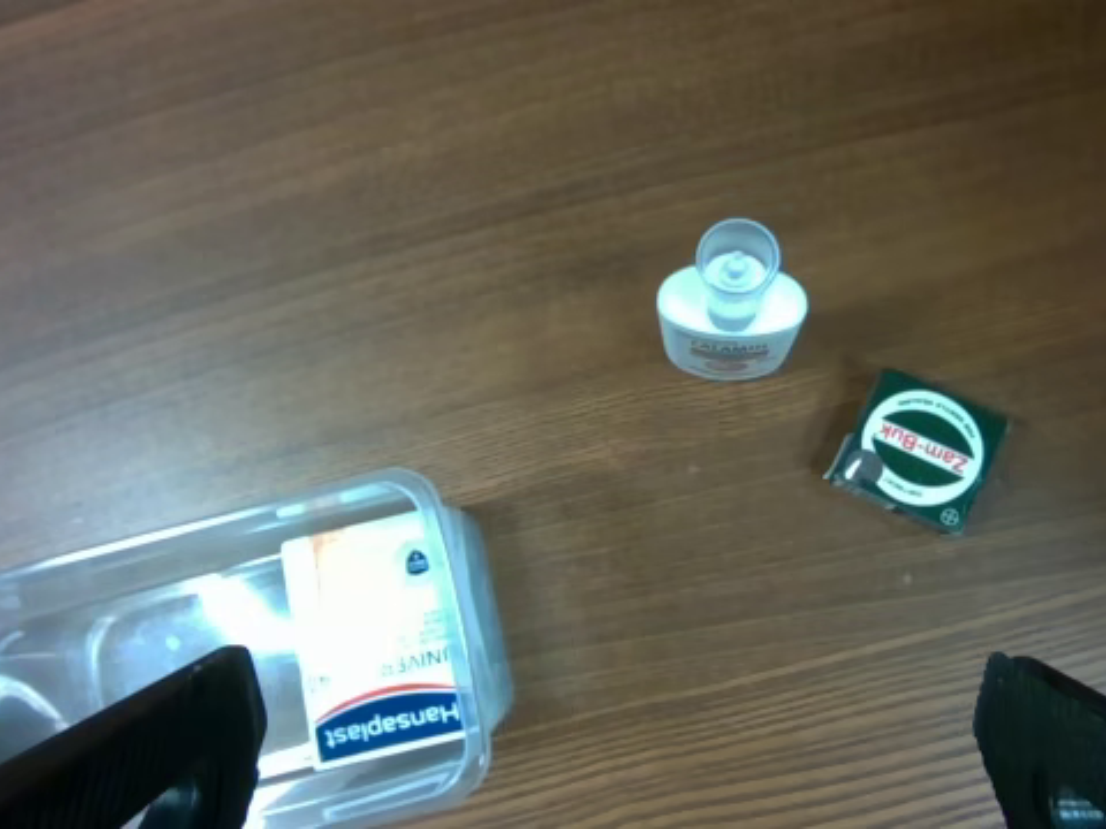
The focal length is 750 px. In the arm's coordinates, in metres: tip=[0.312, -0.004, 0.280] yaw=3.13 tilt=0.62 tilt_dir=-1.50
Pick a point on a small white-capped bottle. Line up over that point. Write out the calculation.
Small white-capped bottle: pixel (729, 302)
Going straight down, the gripper lands at: (674, 587)
Offset right in the picture ≈ 0.024 m
Offset up in the picture ≈ 0.112 m
Picture right, in the arm's axes = (cos(yaw), sin(yaw)) = (cos(3.13), sin(3.13)) = (-1.000, 0.012)
Picture up, in the arm's axes = (-sin(yaw), cos(yaw)) = (-0.012, -1.000)
Move = offset right × picture right + offset up × picture up = 0.024 × (-1.000, 0.012) + 0.112 × (-0.012, -1.000) = (-0.025, -0.112) m
Target = tip + move = (0.312, -0.004) + (-0.025, -0.112) = (0.287, -0.116) m
Distance to move = √((-0.025)² + (-0.112)²) = 0.115 m
Lined up to begin with (within 0.02 m)? 0.115 ≥ 0.02, so no
